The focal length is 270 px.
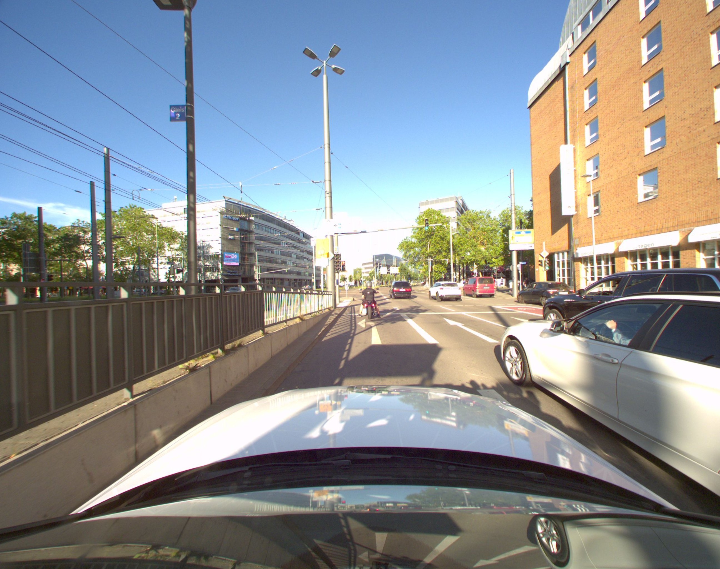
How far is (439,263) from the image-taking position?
235 feet

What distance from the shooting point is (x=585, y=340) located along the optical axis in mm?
2727

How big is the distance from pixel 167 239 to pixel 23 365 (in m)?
67.2

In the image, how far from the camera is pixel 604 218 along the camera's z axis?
64.7 ft

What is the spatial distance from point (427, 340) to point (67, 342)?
6406mm

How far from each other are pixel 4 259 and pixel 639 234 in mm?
82532

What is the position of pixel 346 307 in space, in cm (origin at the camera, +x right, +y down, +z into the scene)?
(-113, 150, 1661)

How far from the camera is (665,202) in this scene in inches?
618

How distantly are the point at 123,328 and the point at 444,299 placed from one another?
22806 millimetres

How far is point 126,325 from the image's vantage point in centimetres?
227

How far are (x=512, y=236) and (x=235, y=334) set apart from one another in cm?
2604

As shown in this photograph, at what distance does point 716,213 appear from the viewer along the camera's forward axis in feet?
44.0

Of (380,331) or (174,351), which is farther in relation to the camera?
(380,331)

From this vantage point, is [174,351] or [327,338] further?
[327,338]

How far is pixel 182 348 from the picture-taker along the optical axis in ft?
9.61

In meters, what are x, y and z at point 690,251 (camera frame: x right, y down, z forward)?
(17.55, -1.68, 14.50)

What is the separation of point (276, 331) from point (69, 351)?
3.77 meters

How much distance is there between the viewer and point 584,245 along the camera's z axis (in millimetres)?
21674

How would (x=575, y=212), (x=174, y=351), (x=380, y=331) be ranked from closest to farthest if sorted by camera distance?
(x=174, y=351) → (x=380, y=331) → (x=575, y=212)

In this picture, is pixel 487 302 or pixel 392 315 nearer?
pixel 392 315

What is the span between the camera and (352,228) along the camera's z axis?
20.7 m

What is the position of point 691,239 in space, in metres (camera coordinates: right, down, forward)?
(17.16, -2.27, 14.17)

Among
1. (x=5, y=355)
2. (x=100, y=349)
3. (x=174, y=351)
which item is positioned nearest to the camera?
(x=5, y=355)
